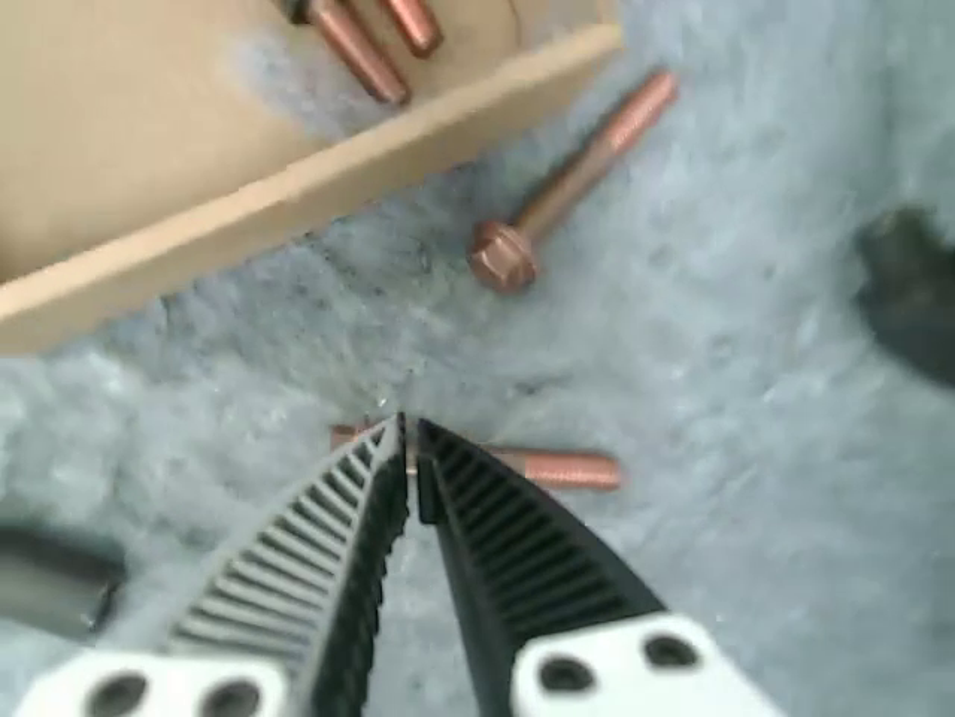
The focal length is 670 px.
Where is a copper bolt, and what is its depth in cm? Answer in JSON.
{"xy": [502, 260], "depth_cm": 15.0}
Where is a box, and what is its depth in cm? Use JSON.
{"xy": [151, 172], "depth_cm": 15.5}
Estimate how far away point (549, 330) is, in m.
0.161
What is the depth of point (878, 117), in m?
0.163
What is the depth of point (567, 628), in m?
0.081
